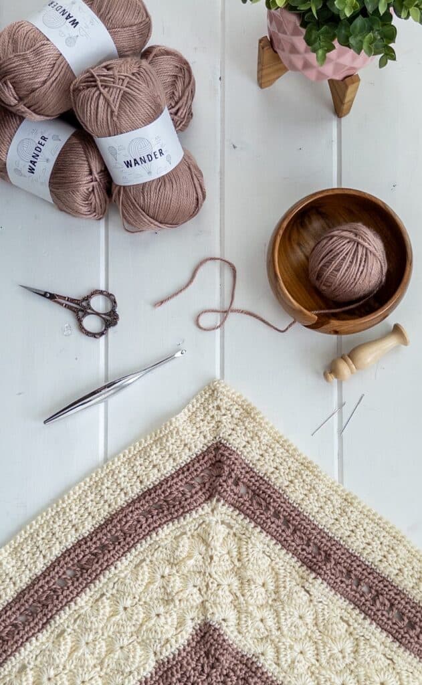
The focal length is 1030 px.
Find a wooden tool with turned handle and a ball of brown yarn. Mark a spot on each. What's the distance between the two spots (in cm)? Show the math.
Wooden tool with turned handle: pixel (366, 354), depth ≈ 97.0 cm
Ball of brown yarn: pixel (126, 114), depth ≈ 90.8 cm
Difference in the image plane ≈ 30.7 cm
Depth difference = 97.0 − 90.8 = 6.2 cm
Total distance = √(difference in the image plane² + depth difference²) = √(30.7² + 6.2²) = 31.3 cm
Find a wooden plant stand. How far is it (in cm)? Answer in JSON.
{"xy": [279, 69], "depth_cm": 99.4}
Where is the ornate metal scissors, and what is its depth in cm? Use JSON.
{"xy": [85, 309], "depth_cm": 100.0}
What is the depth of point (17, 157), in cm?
95.4
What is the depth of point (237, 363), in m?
1.00
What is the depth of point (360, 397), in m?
1.00
